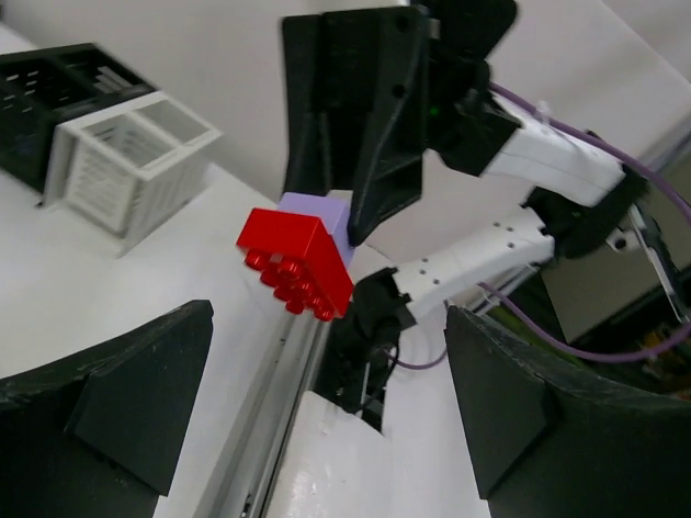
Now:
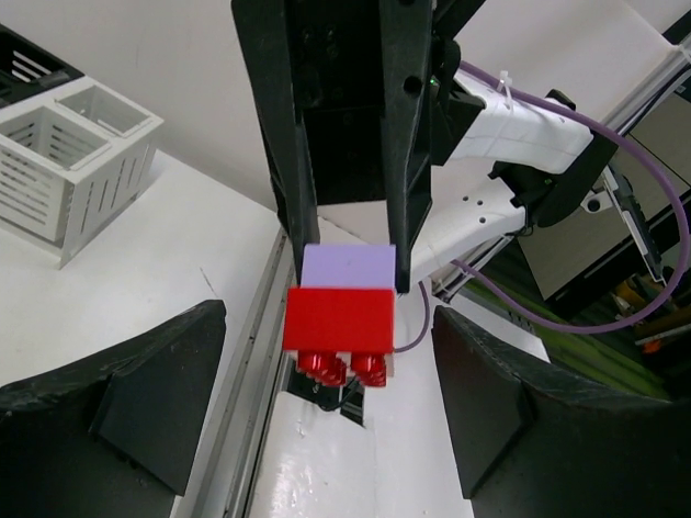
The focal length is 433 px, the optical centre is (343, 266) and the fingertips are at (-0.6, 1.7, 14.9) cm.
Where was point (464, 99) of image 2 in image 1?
[503, 115]
